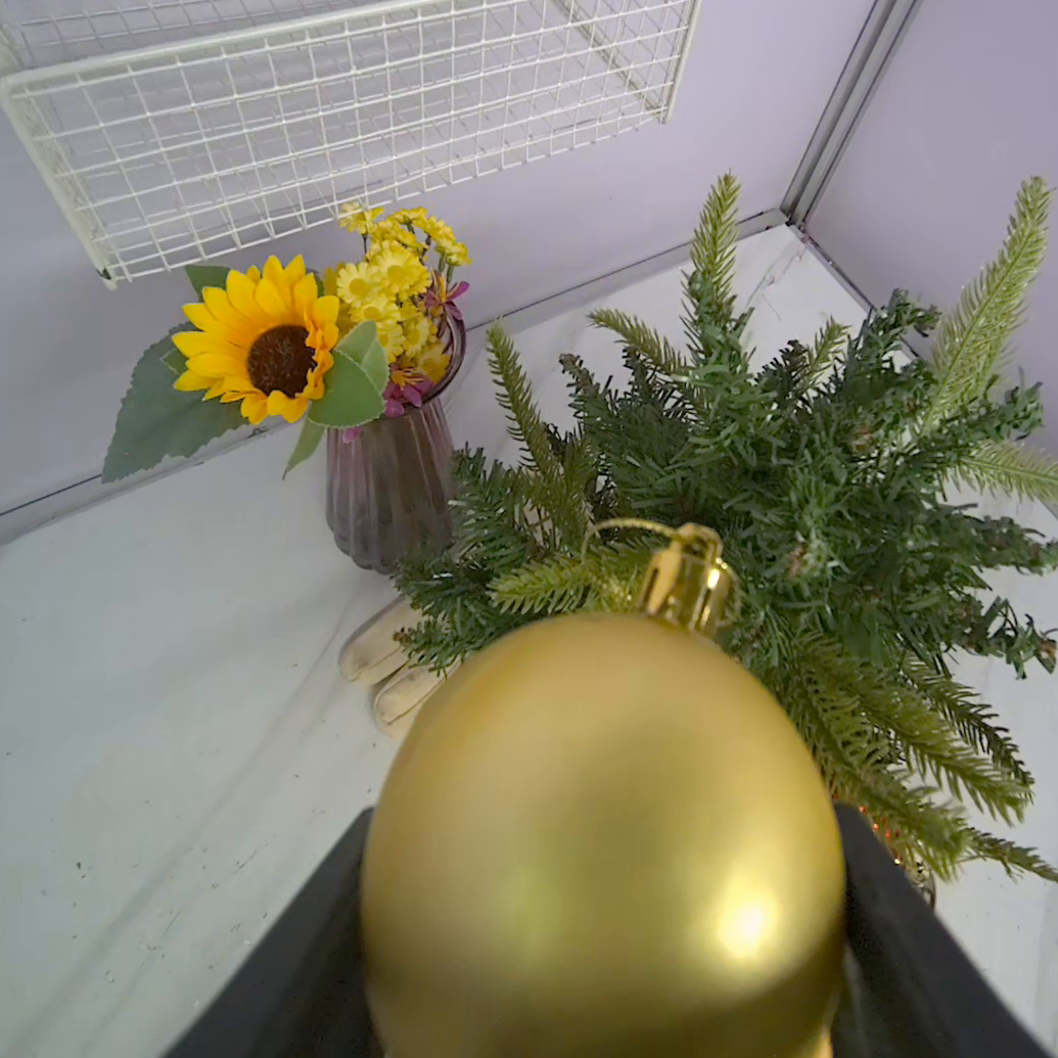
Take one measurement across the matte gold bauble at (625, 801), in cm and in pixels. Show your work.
Real span ≈ 4.9 cm
Edges: (378, 801), (830, 801)
Span in pixels = 830 − 378 = 452 px
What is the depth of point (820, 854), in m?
0.071
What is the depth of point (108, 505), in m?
0.514
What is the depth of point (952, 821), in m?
0.152
